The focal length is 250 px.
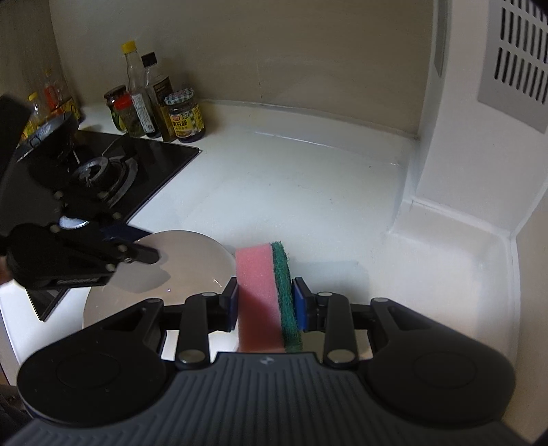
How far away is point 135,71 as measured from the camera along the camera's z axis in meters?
0.40

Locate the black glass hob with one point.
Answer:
(154, 161)

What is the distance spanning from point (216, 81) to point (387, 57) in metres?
0.32

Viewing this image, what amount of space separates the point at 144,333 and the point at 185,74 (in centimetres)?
54.0

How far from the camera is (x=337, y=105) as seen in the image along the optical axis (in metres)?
0.36

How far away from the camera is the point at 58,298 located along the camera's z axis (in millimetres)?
267

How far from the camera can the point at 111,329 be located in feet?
0.21

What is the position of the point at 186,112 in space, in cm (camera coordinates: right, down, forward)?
(-16.8, -22.2, 45.1)

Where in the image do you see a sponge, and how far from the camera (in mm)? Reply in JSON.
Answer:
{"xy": [264, 288], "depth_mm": 128}

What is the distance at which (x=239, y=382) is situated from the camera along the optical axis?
0.161 feet

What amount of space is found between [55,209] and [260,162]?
1.043 feet

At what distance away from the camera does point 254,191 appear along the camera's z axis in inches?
14.61

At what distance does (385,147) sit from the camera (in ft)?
1.18

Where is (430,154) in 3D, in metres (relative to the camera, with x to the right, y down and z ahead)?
(0.150, -0.066, 0.203)

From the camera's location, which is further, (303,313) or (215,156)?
(215,156)

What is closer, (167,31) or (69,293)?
(69,293)

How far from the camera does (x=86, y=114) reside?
729mm

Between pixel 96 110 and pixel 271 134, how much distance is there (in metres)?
0.70

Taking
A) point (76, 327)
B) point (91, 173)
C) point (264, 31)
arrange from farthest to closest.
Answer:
point (91, 173) → point (264, 31) → point (76, 327)
